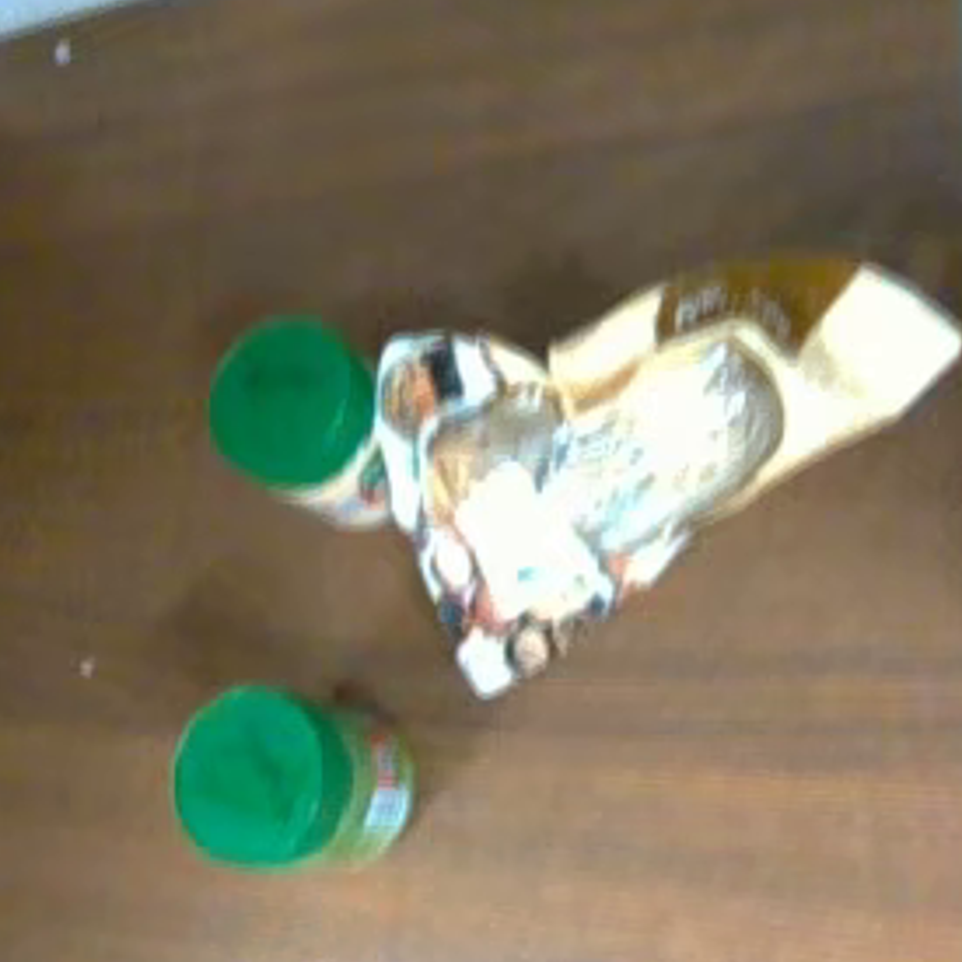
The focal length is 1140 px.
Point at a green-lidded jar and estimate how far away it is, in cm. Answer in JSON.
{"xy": [288, 774], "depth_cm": 41.1}
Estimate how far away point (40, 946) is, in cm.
54.7
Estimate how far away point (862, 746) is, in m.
0.410
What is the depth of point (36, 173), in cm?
66.0
